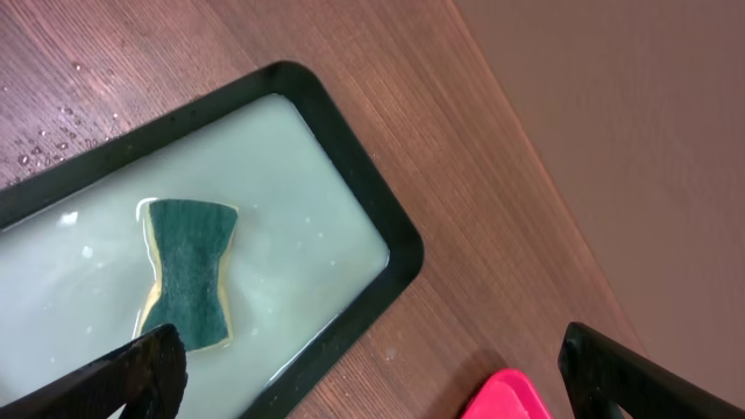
Lateral shift needed to align the end effector with the sponge at (190, 226)?
10.7 cm to the left

What is the remaining forward travel for the fingers to reach the sponge at (190, 226)?
about 12.4 cm

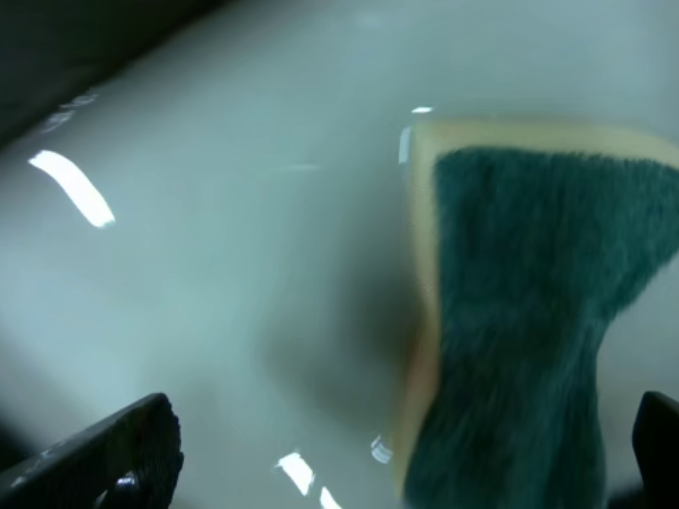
Lateral shift needed to align the end effector with the sponge at (562, 205)?
3.6 cm to the right

What is the remaining forward travel for the fingers to reach the sponge at (562, 205)?
about 2.7 cm

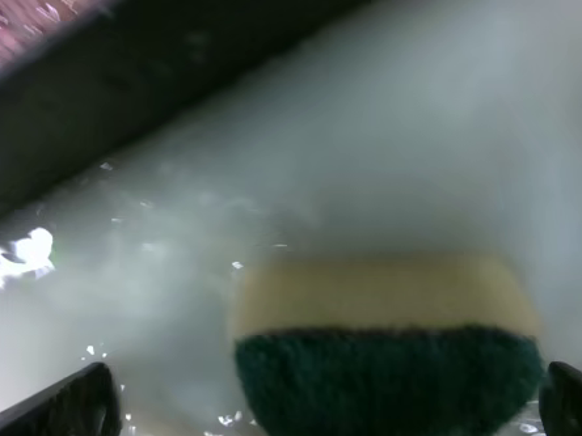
Lateral shift needed to align the end effector with the sponge at (388, 360)?
1.1 cm to the right

